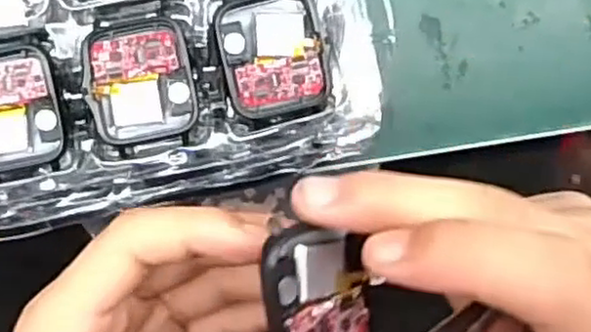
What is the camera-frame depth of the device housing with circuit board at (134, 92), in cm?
24.8
